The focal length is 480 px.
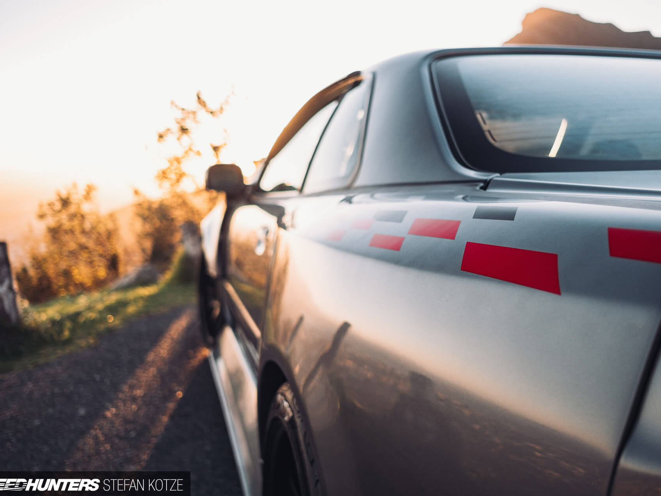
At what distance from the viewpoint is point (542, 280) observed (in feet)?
2.11

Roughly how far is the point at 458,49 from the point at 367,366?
3.83ft

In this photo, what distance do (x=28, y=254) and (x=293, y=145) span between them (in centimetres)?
3759

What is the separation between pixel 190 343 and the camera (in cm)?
489

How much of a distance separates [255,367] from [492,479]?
179cm

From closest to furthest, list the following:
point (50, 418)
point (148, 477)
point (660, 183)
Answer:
point (660, 183), point (148, 477), point (50, 418)

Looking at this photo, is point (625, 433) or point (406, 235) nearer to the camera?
point (625, 433)

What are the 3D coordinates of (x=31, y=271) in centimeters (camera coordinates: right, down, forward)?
(-2043, 158, 3327)

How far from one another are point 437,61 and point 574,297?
1127mm

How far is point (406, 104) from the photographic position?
1405mm

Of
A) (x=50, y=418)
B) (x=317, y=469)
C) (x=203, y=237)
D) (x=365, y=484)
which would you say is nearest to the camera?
(x=365, y=484)

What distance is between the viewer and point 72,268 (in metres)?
34.3

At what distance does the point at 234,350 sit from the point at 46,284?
3661cm

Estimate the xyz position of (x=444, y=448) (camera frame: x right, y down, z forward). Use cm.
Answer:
(18, 31, 73)

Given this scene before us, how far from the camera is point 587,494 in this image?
0.53 metres

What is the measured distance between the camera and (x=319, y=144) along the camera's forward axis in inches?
83.0

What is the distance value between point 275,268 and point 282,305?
0.24m

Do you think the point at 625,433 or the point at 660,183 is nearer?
the point at 625,433

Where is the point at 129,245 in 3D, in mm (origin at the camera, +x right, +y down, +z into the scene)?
(-14578, -173, 35078)

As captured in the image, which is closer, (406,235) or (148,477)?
(406,235)

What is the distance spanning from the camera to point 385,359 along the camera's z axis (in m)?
0.90

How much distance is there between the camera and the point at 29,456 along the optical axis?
285 cm

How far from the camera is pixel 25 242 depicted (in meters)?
33.7
